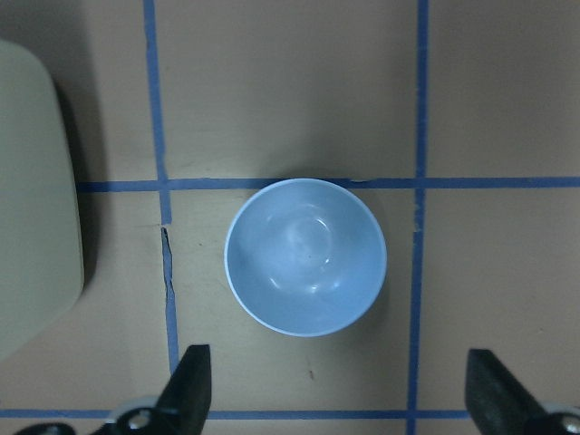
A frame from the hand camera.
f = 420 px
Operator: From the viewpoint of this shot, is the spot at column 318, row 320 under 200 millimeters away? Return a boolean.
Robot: False
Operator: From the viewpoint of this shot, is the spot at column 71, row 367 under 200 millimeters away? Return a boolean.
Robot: False
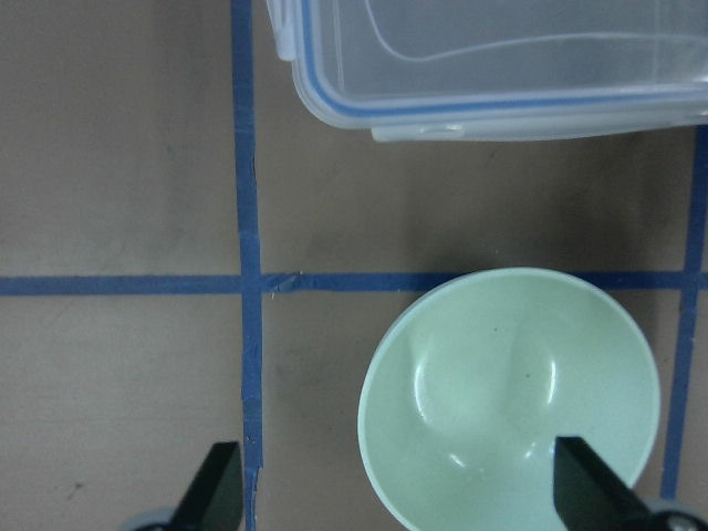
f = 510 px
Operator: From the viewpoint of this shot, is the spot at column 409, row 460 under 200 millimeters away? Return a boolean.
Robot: False
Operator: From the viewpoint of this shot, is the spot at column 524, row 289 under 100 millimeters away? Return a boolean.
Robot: False
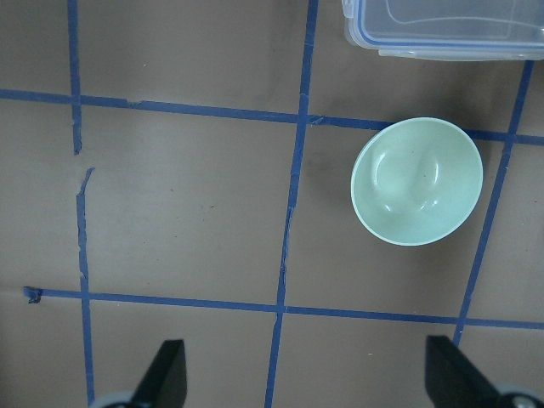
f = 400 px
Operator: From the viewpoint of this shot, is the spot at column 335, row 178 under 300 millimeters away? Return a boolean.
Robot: False
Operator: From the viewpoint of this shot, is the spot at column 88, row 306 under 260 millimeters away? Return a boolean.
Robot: False
